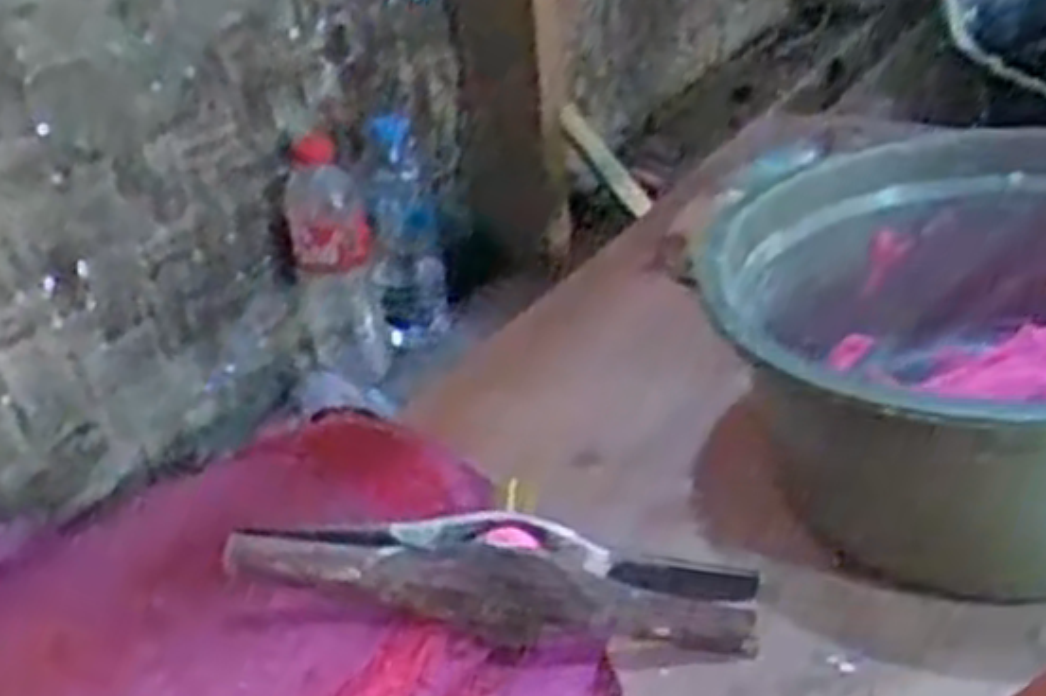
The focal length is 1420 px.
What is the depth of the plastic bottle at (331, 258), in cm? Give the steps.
Edges: (314, 129), (363, 387)
Actual size ≈ 23.4 cm
Size in the image = √((363 − 314)² + (387 − 129)²) = 263 px
Distance = focal length × actual size ÷ size in the image = 1420 × 23.4 ÷ 263 = 126.3 cm
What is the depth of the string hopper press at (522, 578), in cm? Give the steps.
Edges: (249, 528), (755, 653)
Actual size ≈ 32.1 cm
Size in the image = √((755 − 249)² + (653 − 528)²) = 521 px
Distance = focal length × actual size ÷ size in the image = 1420 × 32.1 ÷ 521 = 87.5 cm
